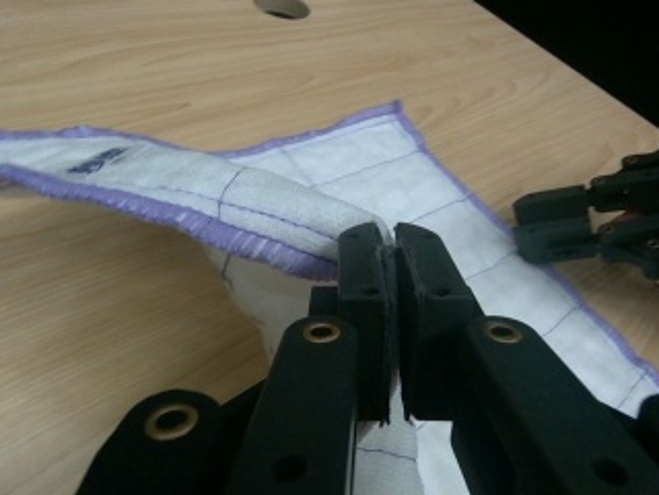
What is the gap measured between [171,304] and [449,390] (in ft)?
0.479

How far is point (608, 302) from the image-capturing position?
252 millimetres

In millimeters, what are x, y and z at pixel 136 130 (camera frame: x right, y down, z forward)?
(-109, -66, 256)

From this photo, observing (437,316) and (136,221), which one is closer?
(437,316)

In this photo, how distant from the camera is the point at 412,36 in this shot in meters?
0.414

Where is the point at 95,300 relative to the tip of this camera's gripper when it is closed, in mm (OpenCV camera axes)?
(-110, 14, 74)

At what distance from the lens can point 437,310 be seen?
7.5 cm

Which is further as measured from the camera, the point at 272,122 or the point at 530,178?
the point at 530,178

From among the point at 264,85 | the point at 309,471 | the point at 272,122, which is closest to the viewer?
the point at 309,471

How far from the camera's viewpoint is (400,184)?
0.273 m

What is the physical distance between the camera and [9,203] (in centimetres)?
20.7

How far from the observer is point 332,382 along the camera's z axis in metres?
0.060

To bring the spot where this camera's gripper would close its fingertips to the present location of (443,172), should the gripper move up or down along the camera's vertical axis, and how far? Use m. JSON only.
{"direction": "up", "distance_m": 0.057}

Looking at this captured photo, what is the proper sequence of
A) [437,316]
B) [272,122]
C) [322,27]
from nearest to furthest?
[437,316] → [272,122] → [322,27]

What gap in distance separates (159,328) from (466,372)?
14.9cm

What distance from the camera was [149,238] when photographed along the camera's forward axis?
21.2cm

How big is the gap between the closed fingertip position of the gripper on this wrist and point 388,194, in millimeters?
158

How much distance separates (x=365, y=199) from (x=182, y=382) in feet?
0.459

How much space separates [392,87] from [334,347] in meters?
0.316

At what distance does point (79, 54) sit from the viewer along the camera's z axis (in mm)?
287

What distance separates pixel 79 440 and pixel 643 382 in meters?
0.253

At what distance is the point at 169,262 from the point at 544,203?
0.203 metres

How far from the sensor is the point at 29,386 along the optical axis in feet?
0.531

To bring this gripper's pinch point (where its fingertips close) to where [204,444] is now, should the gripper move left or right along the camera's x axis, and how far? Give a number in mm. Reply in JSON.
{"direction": "left", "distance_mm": 28}

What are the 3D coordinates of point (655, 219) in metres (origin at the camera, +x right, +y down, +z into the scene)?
(0.159, -0.014, 0.211)

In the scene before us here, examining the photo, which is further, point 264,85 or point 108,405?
point 264,85

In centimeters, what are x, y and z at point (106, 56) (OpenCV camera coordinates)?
(-14.4, -12.3, 29.1)
